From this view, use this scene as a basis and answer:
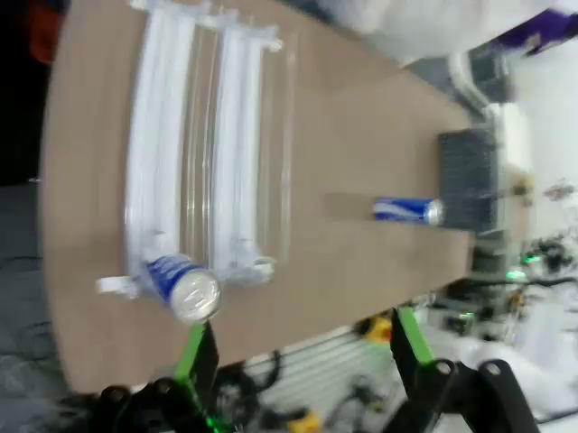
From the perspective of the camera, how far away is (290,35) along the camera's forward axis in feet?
1.613

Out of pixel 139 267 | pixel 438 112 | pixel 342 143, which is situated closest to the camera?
pixel 139 267

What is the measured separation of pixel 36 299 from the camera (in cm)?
95.5

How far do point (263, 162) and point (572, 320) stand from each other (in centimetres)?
337.5

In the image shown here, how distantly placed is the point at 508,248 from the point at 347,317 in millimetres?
2211

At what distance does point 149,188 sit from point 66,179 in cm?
10.4

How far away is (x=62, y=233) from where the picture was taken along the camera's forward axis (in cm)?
30.7

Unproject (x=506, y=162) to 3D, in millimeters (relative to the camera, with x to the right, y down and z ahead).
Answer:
(1634, -547, 2134)

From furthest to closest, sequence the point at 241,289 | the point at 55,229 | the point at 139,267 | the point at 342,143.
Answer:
the point at 342,143 > the point at 241,289 > the point at 139,267 > the point at 55,229

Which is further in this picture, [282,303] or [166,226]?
[282,303]

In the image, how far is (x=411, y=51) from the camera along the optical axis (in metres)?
0.660

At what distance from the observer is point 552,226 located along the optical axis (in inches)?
119.70

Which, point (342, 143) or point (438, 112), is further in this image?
point (438, 112)

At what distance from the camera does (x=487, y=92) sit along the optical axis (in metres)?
1.308

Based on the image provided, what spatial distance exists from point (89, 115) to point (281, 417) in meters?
0.709

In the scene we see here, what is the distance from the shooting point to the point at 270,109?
18.91 inches

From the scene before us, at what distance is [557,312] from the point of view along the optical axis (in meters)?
2.064

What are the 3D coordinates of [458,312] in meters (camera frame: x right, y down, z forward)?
(1.490, 0.727, 2.682)

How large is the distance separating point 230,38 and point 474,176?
713 millimetres

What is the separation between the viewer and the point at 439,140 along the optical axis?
864 mm

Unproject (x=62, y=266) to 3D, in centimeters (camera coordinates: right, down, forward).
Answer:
(-26.9, 3.9, 31.0)

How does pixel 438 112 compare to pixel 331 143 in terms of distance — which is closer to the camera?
pixel 331 143

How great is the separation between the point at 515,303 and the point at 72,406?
307.6 cm
